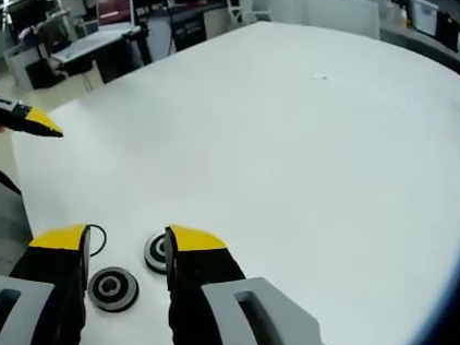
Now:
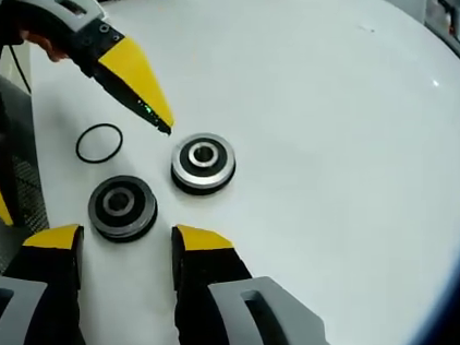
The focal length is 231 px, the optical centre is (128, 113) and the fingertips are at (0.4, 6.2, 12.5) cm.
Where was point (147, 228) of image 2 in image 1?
[132, 301]
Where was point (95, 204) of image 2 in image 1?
[92, 288]
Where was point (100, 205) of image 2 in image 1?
[96, 289]
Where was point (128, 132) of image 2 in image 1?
[110, 230]
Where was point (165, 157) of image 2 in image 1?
[141, 249]
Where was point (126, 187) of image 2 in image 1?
[114, 275]
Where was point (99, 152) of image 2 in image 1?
[90, 248]
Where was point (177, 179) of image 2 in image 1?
[151, 266]
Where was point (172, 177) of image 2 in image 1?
[148, 264]
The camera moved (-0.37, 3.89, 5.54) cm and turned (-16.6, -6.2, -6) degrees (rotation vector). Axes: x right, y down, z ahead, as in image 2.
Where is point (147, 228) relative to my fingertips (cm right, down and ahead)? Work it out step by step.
In image 1: (132, 301)
Lens distortion: too large to triangulate
Depth by eye ~ 12.6 cm
Right of the camera ~ 1.1 cm
Down from the camera ~ 6.9 cm
From the fingertips = (right, down, depth) - fingertips = (1.1, 6.9, 12.6) - (0.4, 6.2, 12.5) = (0.7, 0.7, 0.1) cm
If I closed now, would that point be between the fingertips? yes
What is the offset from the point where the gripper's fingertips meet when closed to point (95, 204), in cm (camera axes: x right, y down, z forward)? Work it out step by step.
In image 1: (92, 288)
Lens distortion: too large to triangulate
Depth by eye ~ 13.4 cm
Right of the camera ~ -2.0 cm
Down from the camera ~ 5.6 cm
From the fingertips = (right, down, depth) - fingertips = (-2.0, 5.6, 13.4) - (0.4, 6.2, 12.5) = (-2.4, -0.6, 0.9) cm
If I closed now, would that point be between the fingertips? maybe
